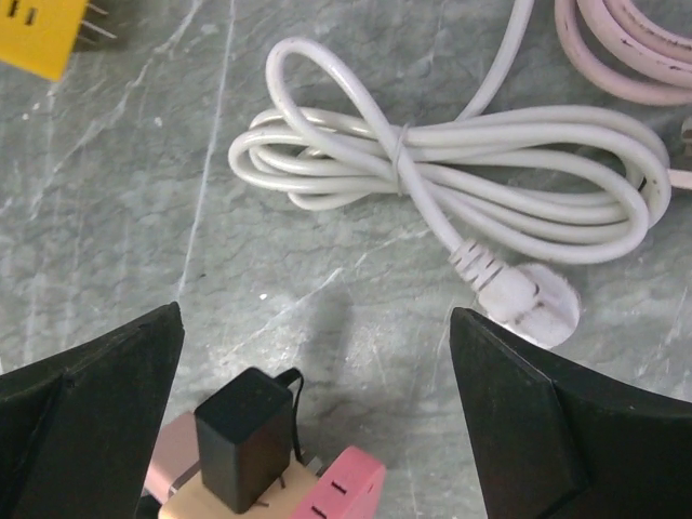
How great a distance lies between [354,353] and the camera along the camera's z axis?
9.48 inches

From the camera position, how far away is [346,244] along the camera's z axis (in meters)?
0.230

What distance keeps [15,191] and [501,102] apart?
0.932 ft

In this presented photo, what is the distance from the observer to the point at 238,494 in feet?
0.625

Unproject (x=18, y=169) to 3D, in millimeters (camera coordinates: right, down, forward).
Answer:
(-200, -55, 279)

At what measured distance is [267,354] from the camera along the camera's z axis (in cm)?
25.6

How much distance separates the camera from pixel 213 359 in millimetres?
267

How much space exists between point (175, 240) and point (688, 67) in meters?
0.238

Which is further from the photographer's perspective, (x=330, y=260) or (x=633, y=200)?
(x=330, y=260)

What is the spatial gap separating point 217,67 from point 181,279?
0.377 ft

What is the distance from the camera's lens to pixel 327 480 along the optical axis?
7.33 inches

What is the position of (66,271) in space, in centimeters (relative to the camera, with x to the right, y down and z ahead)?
(-17.3, 0.8, 28.4)

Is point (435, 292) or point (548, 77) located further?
point (435, 292)

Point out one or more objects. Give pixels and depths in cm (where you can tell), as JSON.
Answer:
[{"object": "black plug", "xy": [240, 438], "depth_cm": 17.6}, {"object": "pink socket block", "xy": [349, 490], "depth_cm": 18.5}, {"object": "white cable", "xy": [431, 162]}]

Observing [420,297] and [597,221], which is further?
[420,297]

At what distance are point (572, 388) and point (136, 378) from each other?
0.097 m

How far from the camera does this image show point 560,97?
0.629 ft

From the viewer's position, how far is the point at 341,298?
0.237 meters
